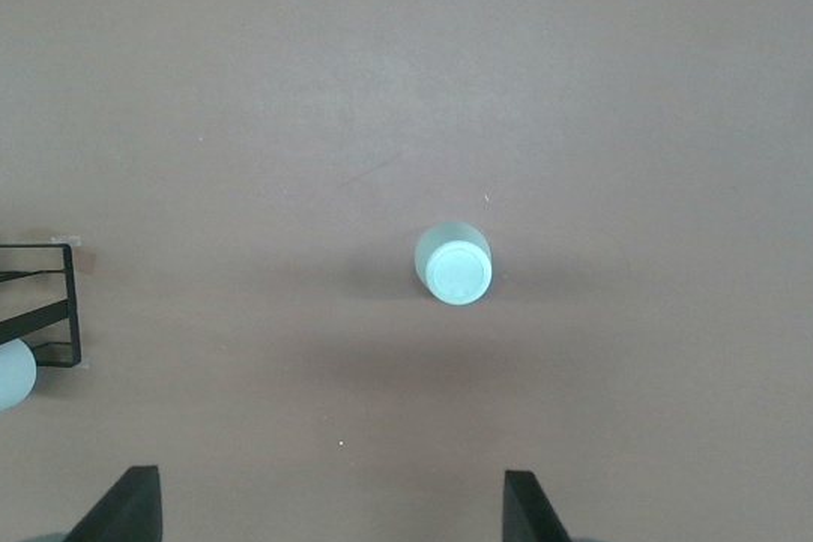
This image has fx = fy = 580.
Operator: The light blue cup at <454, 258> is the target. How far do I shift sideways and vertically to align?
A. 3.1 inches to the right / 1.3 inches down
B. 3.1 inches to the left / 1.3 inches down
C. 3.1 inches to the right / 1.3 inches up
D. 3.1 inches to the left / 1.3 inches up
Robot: C
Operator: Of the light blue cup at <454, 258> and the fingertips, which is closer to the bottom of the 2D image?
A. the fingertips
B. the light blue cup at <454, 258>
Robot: A
